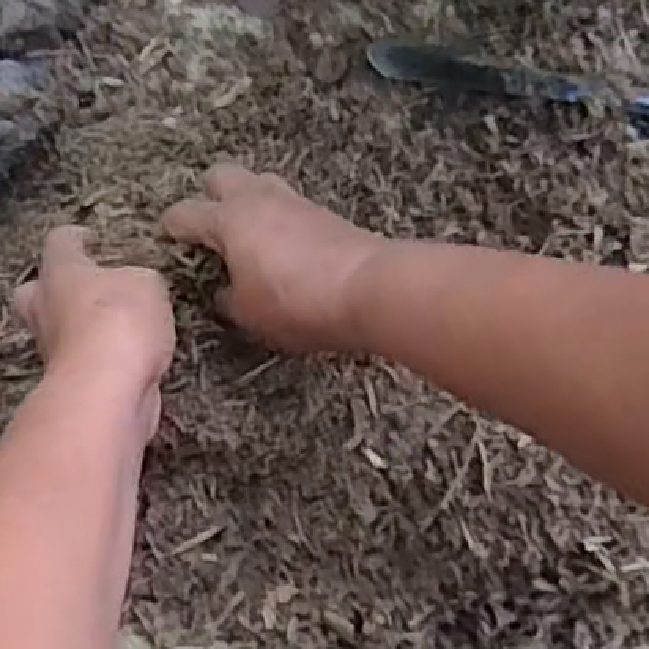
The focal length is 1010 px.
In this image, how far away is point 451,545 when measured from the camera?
20.55 inches

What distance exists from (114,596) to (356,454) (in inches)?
7.13

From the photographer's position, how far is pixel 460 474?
0.516 metres

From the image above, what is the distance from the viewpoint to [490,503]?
0.513 meters

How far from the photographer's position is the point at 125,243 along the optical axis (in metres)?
0.483

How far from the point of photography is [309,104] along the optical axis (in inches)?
22.72

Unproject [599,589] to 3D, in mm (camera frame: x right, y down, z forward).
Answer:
(133, 127, 522)

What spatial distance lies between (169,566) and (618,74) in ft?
1.237

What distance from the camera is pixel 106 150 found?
20.74 inches

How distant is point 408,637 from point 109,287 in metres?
0.244

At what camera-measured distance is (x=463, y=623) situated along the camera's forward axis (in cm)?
55.1

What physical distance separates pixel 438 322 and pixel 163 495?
220 mm

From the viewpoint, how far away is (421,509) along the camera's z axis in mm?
524

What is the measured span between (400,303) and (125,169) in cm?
20.1

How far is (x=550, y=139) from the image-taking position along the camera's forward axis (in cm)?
58.0

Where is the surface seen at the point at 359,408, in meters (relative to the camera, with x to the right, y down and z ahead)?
(0.017, 0.040, 0.510)

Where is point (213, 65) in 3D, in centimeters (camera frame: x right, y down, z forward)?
(-6.5, -15.2, 57.1)

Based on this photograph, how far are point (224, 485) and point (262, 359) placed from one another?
8.1 centimetres
